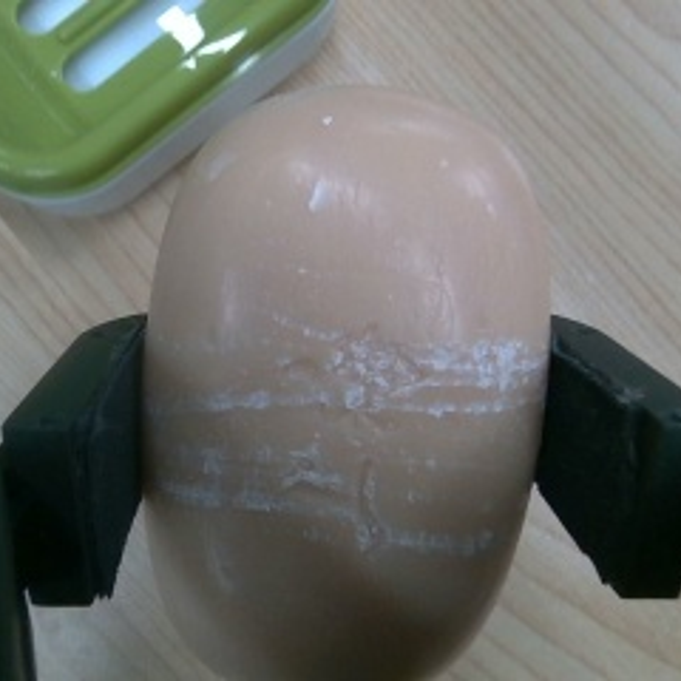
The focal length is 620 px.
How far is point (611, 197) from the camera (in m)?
0.157
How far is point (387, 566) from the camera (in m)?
0.079
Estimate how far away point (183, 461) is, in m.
0.083
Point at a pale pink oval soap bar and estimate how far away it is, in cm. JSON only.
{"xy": [347, 330], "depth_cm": 7.7}
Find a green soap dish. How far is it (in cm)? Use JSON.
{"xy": [72, 92], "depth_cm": 14.5}
